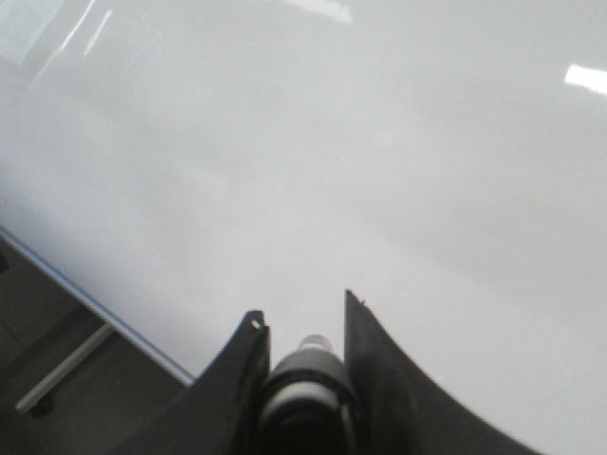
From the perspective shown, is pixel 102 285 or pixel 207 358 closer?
pixel 207 358

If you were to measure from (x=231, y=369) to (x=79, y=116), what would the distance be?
563 mm

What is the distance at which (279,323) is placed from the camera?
0.462m

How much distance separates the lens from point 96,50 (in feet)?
1.746

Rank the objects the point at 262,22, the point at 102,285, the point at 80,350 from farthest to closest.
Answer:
1. the point at 80,350
2. the point at 102,285
3. the point at 262,22

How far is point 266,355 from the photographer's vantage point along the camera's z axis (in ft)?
0.291

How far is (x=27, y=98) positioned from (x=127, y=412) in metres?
0.892

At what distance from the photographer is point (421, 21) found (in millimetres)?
351

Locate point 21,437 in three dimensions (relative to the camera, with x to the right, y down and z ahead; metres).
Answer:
(-0.694, 0.549, 1.167)

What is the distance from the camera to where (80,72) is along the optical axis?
1.811ft

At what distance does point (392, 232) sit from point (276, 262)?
123 millimetres

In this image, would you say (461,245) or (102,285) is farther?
(102,285)

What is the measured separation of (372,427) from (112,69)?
0.544 m

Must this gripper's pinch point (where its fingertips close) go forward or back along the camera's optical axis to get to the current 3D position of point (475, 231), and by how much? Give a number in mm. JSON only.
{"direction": "forward", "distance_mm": 238}

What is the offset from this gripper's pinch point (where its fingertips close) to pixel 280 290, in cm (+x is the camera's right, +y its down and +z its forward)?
(-2.3, 4.0, 33.9)

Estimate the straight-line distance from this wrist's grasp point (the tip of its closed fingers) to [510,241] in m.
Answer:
0.273

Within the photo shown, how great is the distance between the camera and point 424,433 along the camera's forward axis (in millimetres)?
64

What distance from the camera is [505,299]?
13.83 inches

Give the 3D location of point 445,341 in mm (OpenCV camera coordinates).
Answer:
(117, 101, 379)

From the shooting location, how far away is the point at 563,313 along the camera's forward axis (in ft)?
1.093

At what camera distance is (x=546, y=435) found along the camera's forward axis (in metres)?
0.350

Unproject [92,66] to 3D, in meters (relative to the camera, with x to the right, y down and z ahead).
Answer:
(-0.238, -0.172, 0.540)

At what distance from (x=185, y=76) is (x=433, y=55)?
0.249 meters

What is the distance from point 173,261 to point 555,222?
0.379 metres

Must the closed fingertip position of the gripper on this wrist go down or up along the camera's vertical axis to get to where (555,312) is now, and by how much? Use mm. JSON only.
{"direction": "down", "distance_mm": 36}

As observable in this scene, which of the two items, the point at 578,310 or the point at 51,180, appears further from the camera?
the point at 51,180

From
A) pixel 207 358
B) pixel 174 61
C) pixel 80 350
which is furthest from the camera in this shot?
pixel 80 350
